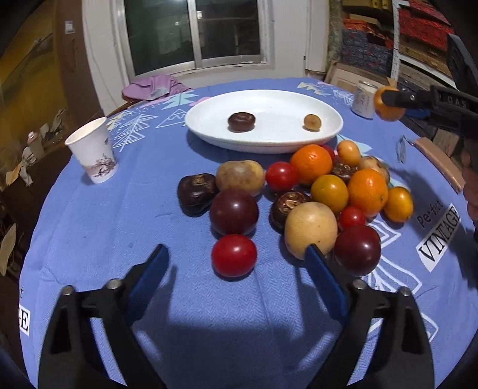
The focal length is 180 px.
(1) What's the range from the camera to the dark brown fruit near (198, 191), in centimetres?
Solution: 17.0 centimetres
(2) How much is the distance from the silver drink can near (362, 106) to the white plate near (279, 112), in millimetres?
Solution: 228 millimetres
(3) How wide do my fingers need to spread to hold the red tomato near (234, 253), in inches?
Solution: 1.2 inches
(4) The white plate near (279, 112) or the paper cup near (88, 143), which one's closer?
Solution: the paper cup
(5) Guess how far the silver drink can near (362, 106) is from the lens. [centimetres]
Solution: 32.7 centimetres
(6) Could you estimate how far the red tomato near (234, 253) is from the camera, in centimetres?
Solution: 11.8 centimetres
